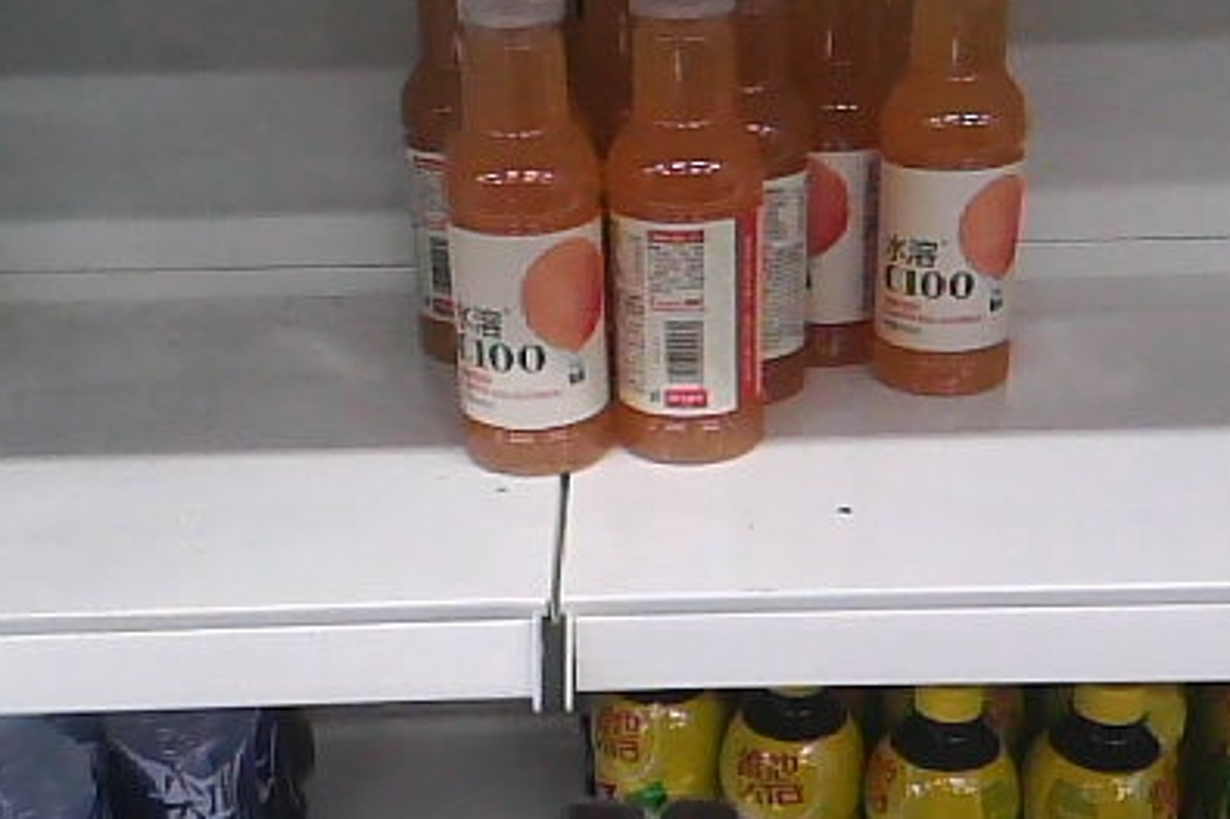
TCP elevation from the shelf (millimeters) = 202
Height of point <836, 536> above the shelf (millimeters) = 0
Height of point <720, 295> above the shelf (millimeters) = 74
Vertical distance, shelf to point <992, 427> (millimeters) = 0
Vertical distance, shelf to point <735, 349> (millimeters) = 48
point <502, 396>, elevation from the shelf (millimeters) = 35
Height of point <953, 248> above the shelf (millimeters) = 69
